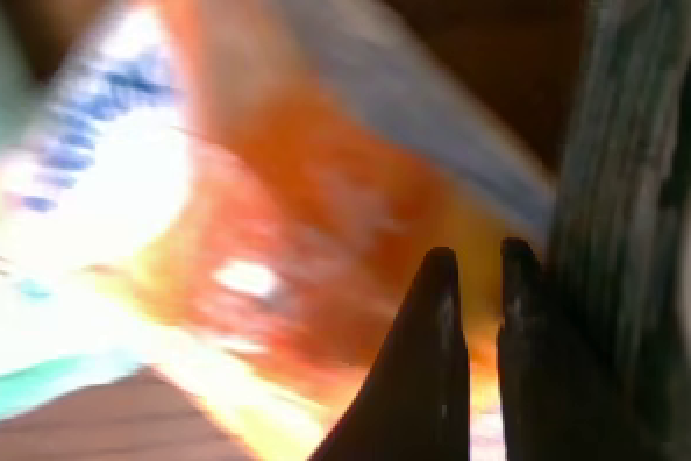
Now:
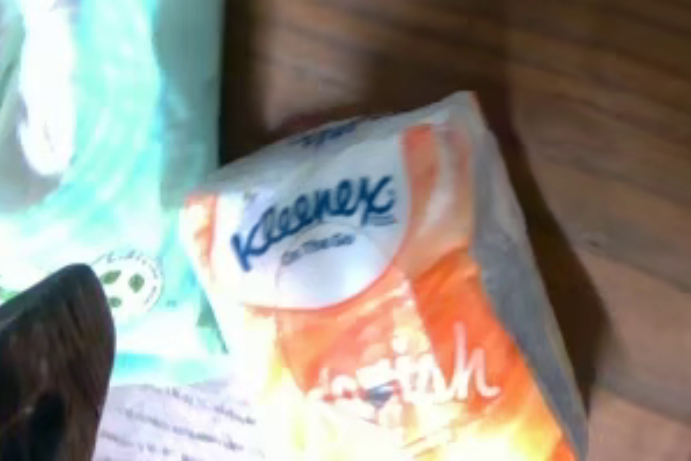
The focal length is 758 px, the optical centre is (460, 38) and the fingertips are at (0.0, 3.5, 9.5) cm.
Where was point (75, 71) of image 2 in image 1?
out of view
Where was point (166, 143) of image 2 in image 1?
out of view
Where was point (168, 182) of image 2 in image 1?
out of view
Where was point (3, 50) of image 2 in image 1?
out of view
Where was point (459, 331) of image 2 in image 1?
[329, 179]
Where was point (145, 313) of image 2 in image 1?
[14, 316]
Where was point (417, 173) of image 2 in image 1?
[179, 24]
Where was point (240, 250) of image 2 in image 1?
[42, 208]
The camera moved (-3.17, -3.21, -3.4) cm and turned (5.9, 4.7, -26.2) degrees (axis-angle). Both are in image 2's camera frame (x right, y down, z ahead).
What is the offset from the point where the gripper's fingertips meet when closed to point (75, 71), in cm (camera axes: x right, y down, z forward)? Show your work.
In image 1: out of view, so can't triangulate
Depth by eye ≈ 12.6 cm
Right of the camera = (x - centre x) * depth / focal length = (75 - 460) * 12.6 / 758 = -6.4 cm
Down from the camera = (y - centre y) * depth / focal length = (71 - 38) * 12.6 / 758 = 0.5 cm
Offset = (right, down, depth) - fingertips = (-6.4, 0.5, 12.6) - (0.0, 3.5, 9.5) = (-6.4, -3.0, 3.1) cm
Between the fingers? no
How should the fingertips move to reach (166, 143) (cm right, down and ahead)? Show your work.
In image 1: out of view, so can't triangulate
Depth by eye ≈ 13.4 cm
Right of the camera = (x - centre x) * depth / focal length = (166 - 460) * 13.4 / 758 = -5.2 cm
Down from the camera = (y - centre y) * depth / focal length = (143 - 38) * 13.4 / 758 = 1.9 cm
Offset = (right, down, depth) - fingertips = (-5.2, 1.9, 13.4) - (0.0, 3.5, 9.5) = (-5.2, -1.6, 3.9) cm
Between the fingers? no
